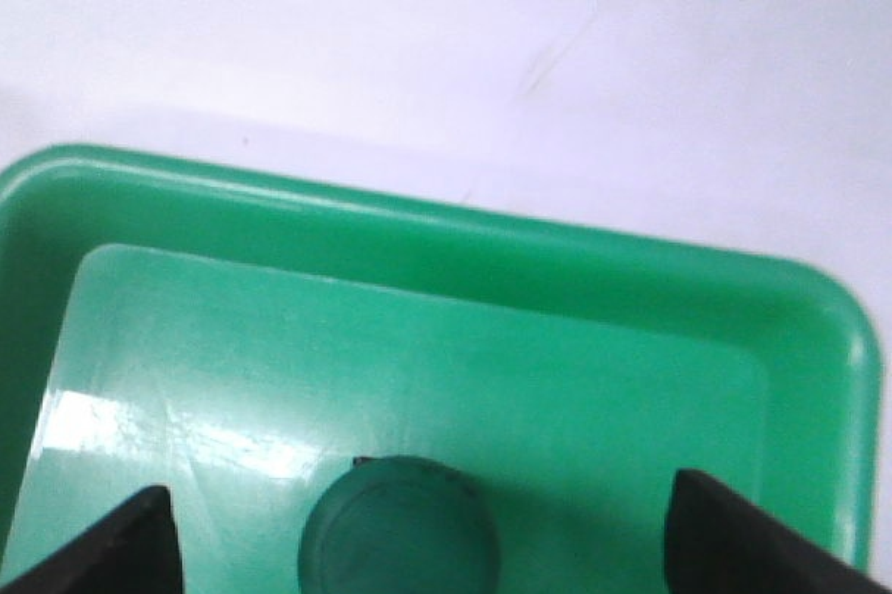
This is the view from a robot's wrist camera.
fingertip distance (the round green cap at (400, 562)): 1in
